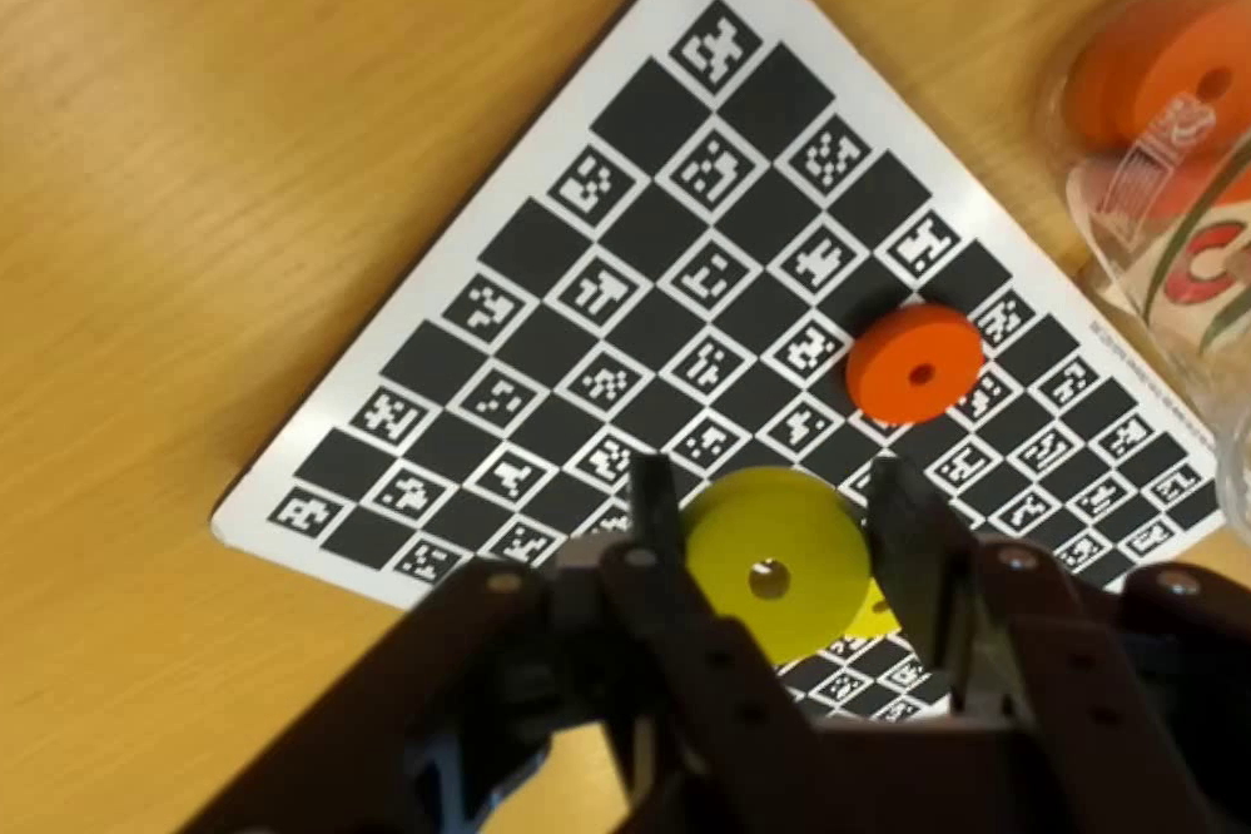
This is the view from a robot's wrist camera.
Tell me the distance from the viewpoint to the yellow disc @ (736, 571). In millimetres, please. From where the picture was taken, the yellow disc @ (736, 571) is about 159 mm away.
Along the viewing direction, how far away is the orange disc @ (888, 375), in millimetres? The distance between the lens and the orange disc @ (888, 375) is 246 mm.
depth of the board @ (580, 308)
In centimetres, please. The distance between the lens and the board @ (580, 308) is 22.6 cm.
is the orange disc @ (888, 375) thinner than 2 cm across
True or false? false
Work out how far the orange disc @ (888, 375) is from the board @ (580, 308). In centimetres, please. The segment joining the orange disc @ (888, 375) and the board @ (580, 308) has a length of 8.6 cm.
